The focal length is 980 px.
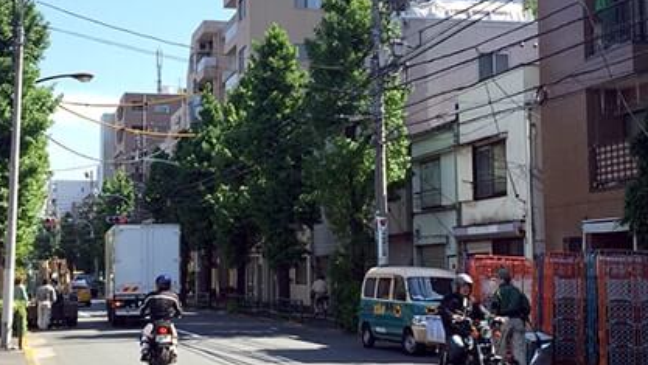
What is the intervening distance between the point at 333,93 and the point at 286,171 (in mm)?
7105

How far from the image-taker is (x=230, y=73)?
66.7 metres

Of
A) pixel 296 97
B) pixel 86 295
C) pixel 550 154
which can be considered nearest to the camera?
pixel 550 154

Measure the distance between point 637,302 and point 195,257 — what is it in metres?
54.7

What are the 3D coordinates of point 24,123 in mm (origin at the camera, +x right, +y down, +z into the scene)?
(-9767, -1922, 31352)

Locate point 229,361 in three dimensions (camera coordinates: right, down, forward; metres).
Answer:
(-1.88, 3.55, 19.46)

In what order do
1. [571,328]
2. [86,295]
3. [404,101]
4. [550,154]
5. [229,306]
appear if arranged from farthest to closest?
[86,295], [229,306], [404,101], [550,154], [571,328]

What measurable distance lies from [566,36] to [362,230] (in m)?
8.83

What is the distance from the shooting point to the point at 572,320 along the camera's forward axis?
17300mm

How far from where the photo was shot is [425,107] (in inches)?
1445

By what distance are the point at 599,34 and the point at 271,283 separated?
31808mm

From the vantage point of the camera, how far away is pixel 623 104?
2593 cm

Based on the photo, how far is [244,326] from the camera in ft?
109

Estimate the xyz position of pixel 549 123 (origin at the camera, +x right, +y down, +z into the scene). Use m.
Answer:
(6.26, -1.65, 27.97)

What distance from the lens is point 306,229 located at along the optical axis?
45.3 meters

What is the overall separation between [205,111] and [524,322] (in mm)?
37300

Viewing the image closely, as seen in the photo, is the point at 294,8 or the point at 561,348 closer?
the point at 561,348

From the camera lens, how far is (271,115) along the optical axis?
3895 cm

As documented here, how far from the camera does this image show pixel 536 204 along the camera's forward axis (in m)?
28.5

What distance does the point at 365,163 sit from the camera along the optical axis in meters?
31.4

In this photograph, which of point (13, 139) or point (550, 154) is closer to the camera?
point (13, 139)

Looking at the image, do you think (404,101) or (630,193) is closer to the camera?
(630,193)

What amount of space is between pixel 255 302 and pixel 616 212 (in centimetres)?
2421
